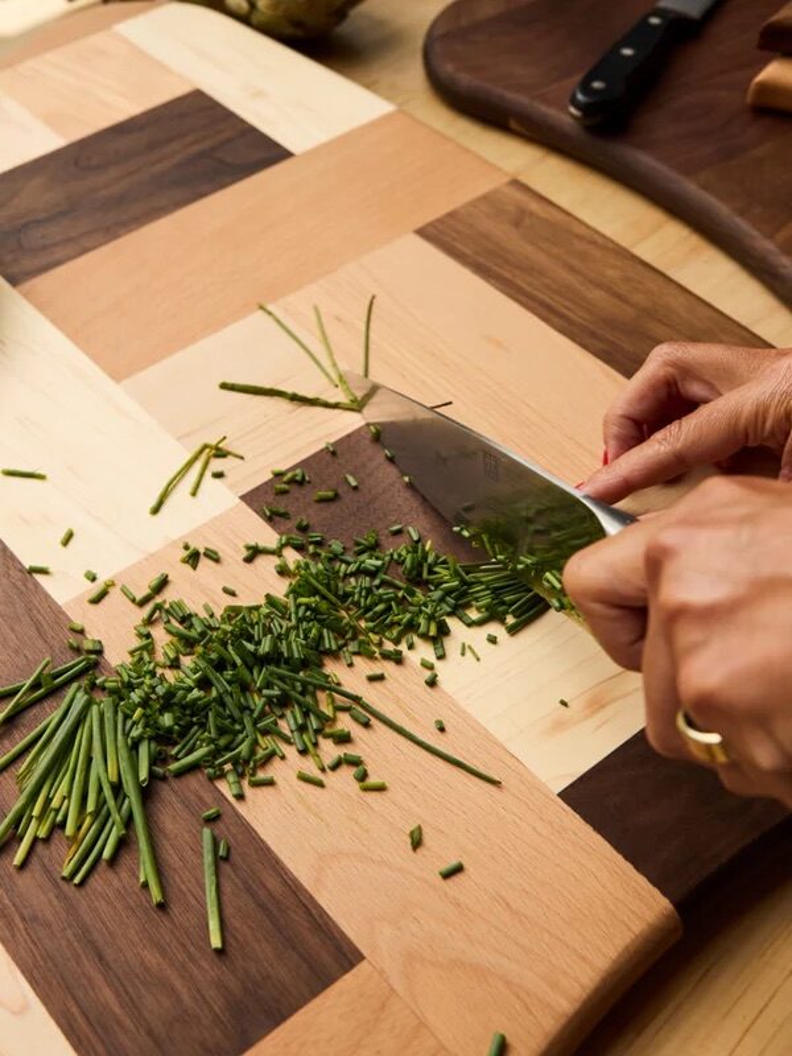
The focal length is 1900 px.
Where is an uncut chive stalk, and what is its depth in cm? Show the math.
Location: (140, 823)
Edge pixels: (120, 737), (159, 904)
Span in pixels = √((159 - 120)² + (904 - 737)²) = 171 px
Actual span ≈ 7.7 cm
Distance = focal length · actual span / span in pixels = 1900 · 7.7 / 171 = 85.6 cm
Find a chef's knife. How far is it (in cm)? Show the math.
Location: (485, 483)
Edge pixels: (347, 378), (588, 544)
Span in pixels = √((588 - 347)² + (544 - 378)²) = 293 px
Actual span ≈ 14.4 cm
Distance = focal length · actual span / span in pixels = 1900 · 14.4 / 293 = 93.4 cm
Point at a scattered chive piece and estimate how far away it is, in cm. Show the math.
Location: (211, 890)
Edge pixels: (207, 828), (218, 951)
Span in pixels = √((218 - 207)² + (951 - 828)²) = 123 px
Actual span ≈ 5.4 cm
Distance = focal length · actual span / span in pixels = 1900 · 5.4 / 123 = 83.4 cm
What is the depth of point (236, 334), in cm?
107.5
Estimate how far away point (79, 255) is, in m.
1.134
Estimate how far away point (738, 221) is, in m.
1.124
